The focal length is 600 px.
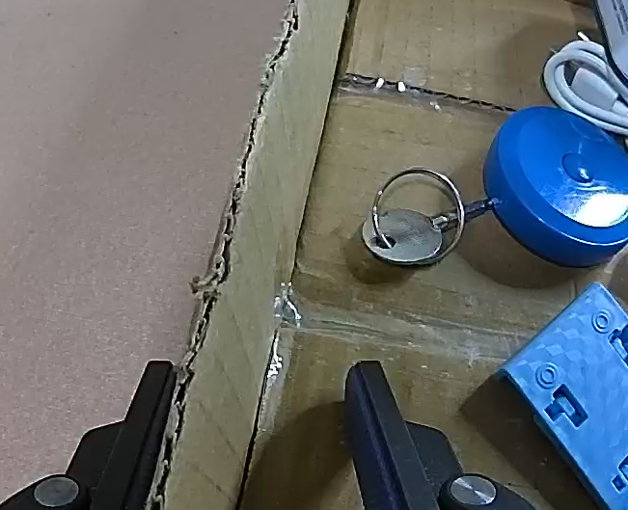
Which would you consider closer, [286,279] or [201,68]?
[286,279]

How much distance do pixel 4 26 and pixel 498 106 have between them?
186mm

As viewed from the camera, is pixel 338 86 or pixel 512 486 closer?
pixel 512 486

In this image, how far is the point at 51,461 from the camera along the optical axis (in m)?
0.124

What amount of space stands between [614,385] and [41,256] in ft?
0.495

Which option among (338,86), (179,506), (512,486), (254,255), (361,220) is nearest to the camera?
(179,506)

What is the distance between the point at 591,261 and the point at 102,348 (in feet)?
0.425

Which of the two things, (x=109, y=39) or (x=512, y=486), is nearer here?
(x=512, y=486)

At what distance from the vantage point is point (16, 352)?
13.6cm

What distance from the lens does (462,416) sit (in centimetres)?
13.3

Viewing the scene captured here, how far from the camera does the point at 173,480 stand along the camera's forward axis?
0.070 m

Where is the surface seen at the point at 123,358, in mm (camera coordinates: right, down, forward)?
(-46, 26, 139)

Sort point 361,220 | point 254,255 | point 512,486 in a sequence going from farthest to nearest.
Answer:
point 361,220
point 512,486
point 254,255

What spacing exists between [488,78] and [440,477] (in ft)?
0.468

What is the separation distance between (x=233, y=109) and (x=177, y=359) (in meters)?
0.082

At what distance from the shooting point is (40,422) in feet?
0.421

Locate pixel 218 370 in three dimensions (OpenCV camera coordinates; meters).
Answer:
(-0.014, 0.017, 0.087)

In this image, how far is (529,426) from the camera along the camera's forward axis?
0.431 ft

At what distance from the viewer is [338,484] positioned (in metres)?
0.123

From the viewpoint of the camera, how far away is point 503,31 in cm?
20.2

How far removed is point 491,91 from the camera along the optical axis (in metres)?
0.185

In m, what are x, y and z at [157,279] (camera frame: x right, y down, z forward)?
(-0.040, 0.006, 0.150)
